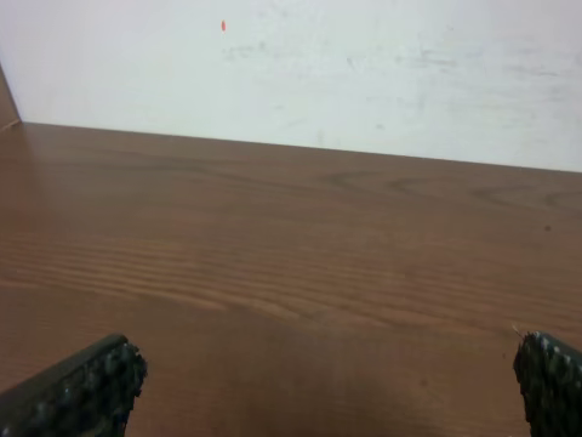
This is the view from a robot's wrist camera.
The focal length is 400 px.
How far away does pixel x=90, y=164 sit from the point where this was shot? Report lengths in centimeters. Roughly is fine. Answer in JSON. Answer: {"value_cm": 56}
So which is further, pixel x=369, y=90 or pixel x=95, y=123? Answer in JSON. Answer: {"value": "pixel x=95, y=123"}
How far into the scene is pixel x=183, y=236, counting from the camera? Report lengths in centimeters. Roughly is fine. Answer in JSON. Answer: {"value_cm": 42}
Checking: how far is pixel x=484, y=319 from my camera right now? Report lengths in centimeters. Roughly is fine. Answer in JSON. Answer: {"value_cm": 32}
